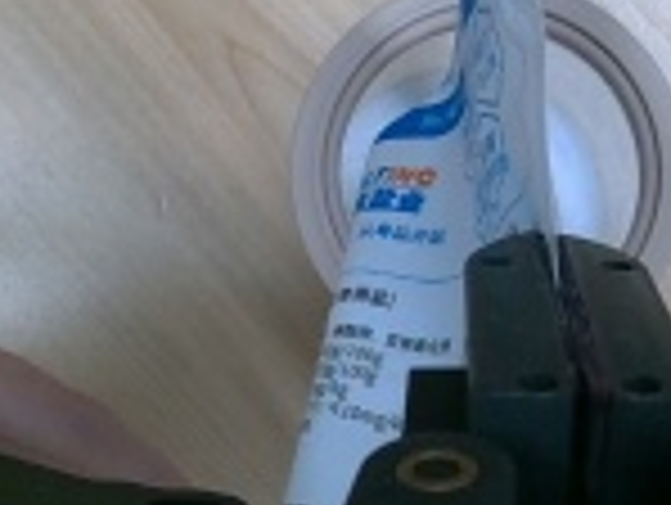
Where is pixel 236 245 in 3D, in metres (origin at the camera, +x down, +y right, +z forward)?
(-0.002, -0.027, 0.284)

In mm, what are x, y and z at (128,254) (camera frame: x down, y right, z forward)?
(1, -57, 286)

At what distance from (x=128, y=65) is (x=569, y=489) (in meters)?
0.232

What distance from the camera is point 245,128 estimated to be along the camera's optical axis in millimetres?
286

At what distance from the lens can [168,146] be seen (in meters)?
0.287

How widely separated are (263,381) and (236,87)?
0.084m

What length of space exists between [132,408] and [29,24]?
4.41 inches

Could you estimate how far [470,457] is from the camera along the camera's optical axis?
0.076m

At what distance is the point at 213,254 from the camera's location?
0.931ft

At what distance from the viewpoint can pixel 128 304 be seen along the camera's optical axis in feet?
0.934

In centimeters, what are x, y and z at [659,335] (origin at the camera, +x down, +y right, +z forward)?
(0.8, 3.1, 8.9)

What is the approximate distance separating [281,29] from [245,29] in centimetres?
1.0

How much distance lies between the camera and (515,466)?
0.081m

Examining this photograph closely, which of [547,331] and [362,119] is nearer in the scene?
[547,331]

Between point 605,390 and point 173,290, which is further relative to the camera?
point 173,290

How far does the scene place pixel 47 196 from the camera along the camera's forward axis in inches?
11.33

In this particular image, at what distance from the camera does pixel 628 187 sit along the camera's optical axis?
0.617ft

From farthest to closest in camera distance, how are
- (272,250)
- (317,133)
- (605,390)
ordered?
1. (272,250)
2. (317,133)
3. (605,390)

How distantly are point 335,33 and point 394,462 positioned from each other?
223 mm

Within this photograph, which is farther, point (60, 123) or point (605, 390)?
point (60, 123)

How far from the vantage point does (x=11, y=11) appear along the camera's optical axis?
292 mm

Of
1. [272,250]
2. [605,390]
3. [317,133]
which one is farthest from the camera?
[272,250]
